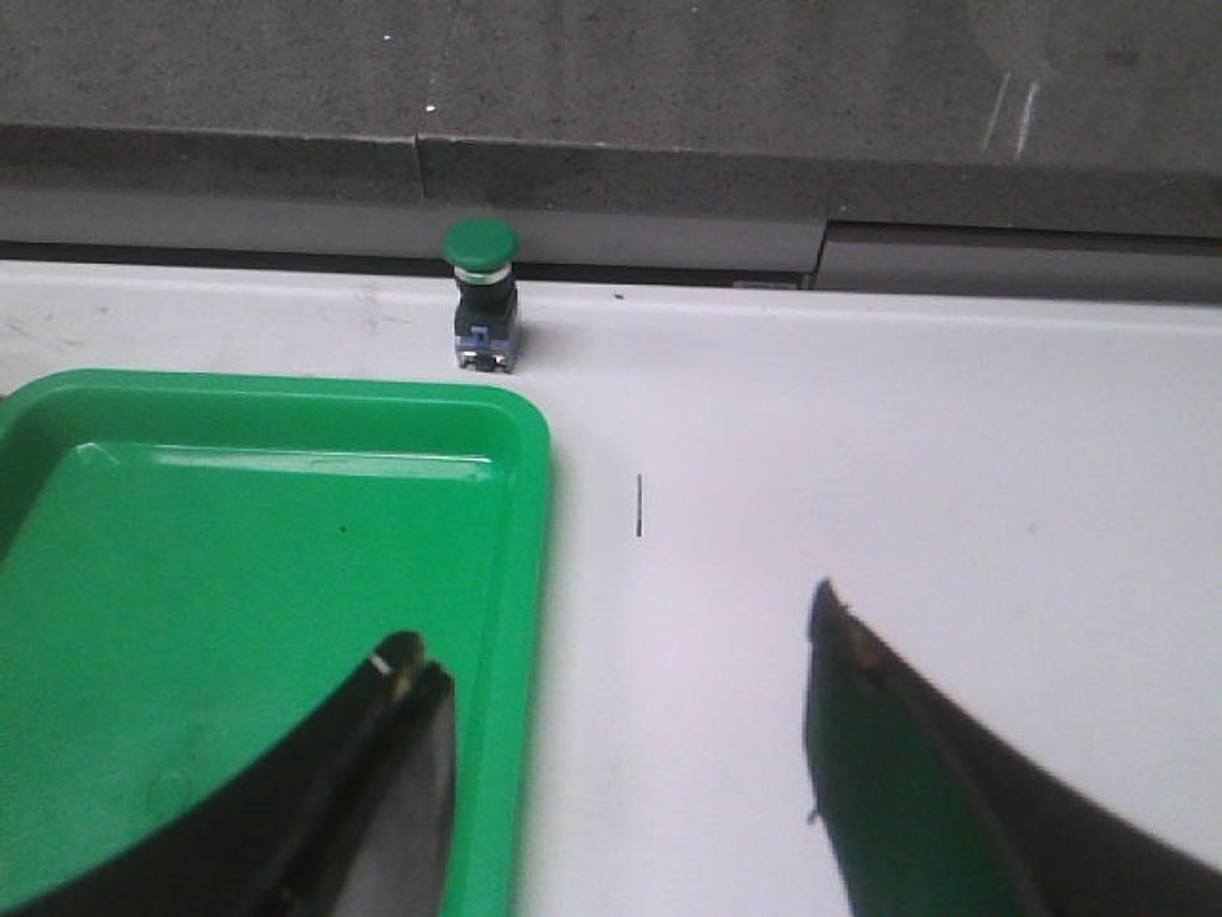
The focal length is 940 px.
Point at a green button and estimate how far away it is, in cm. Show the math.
Position in the image: (482, 247)
Endpoints: (445, 245), (516, 245)
Size in pixels = 516 - 445 = 71 px
True size ≈ 3.5 cm
Depth = focal length · true size / size in pixels = 940 · 3.5 / 71 = 46.3 cm
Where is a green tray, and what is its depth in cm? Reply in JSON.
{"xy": [218, 535], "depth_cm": 43.1}
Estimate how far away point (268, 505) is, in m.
0.444
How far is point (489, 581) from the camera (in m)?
0.419
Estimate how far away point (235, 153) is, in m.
0.497
